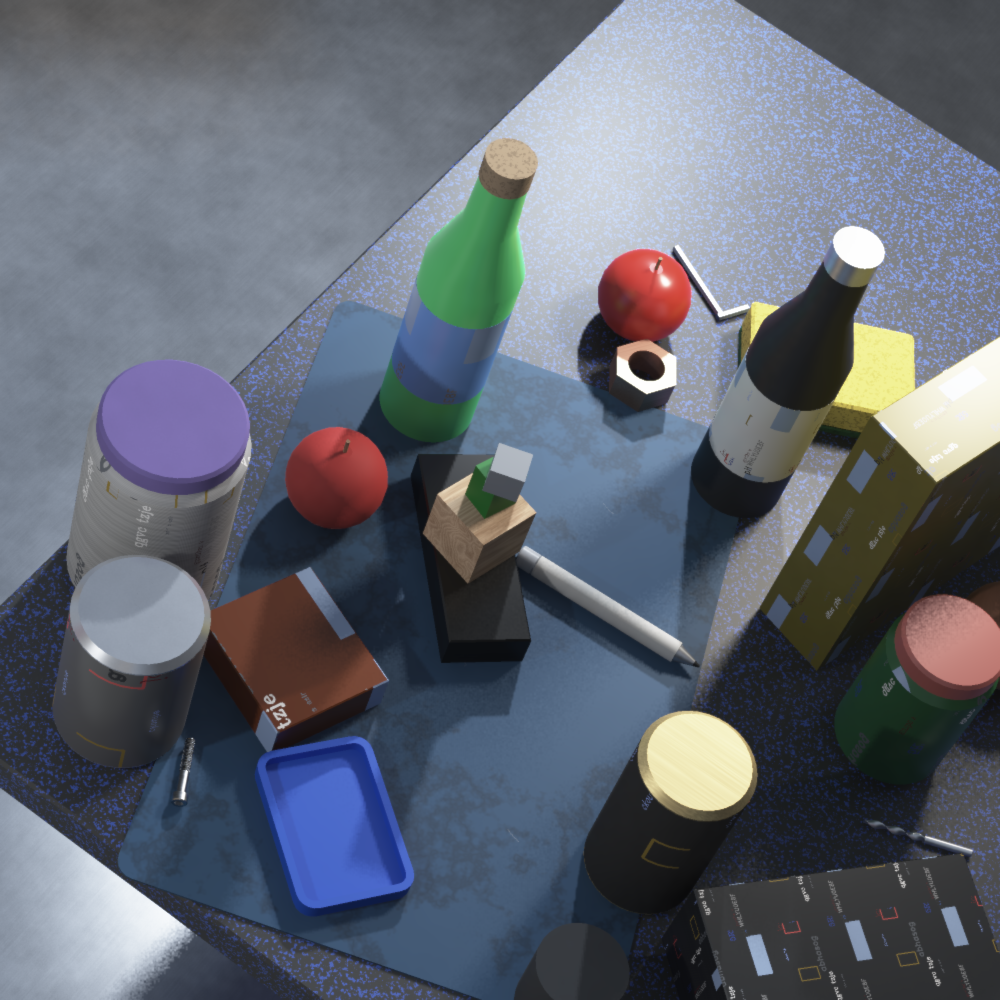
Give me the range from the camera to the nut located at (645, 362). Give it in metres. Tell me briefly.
Close to 1.68 m.
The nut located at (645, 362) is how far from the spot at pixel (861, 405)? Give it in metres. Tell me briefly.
My estimate is 0.14 m.
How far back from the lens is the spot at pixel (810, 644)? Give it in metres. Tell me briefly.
1.58 m or so.
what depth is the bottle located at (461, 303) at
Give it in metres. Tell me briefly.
Depth: 1.51 m.
